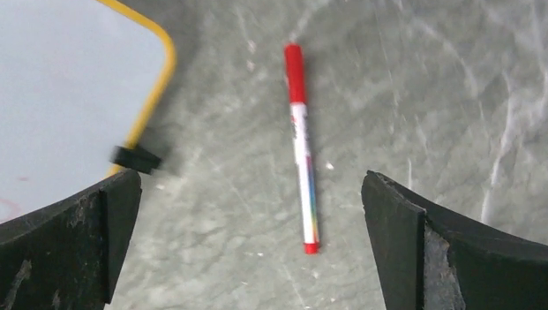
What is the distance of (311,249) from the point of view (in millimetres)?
257

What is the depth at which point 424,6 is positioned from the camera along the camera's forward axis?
0.812 feet

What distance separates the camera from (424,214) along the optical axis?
9.8cm

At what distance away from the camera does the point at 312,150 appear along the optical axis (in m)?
0.267

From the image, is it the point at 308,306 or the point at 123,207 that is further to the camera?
the point at 308,306

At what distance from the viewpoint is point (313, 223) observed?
0.258m

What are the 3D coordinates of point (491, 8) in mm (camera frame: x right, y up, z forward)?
(136, 92, 235)

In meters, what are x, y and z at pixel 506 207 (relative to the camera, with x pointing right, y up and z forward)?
(0.138, -0.031, 0.229)

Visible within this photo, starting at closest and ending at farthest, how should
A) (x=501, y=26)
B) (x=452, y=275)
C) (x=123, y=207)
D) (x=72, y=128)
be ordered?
1. (x=452, y=275)
2. (x=123, y=207)
3. (x=501, y=26)
4. (x=72, y=128)

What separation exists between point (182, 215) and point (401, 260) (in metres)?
0.217

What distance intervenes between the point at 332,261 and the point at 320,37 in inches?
6.08

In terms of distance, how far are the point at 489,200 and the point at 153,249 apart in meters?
0.240

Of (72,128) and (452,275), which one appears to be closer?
(452,275)

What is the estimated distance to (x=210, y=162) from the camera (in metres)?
0.291

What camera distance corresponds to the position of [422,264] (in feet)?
0.308

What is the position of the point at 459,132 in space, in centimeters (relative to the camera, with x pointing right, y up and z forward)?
(11.5, 1.4, 23.8)

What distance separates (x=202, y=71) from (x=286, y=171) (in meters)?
0.103

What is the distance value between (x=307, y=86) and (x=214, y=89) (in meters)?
0.073

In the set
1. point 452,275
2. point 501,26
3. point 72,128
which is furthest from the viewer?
point 72,128

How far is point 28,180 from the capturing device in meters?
0.257

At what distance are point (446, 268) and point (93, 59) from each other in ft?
0.795

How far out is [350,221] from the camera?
0.257 metres

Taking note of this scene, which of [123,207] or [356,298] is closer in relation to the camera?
[123,207]
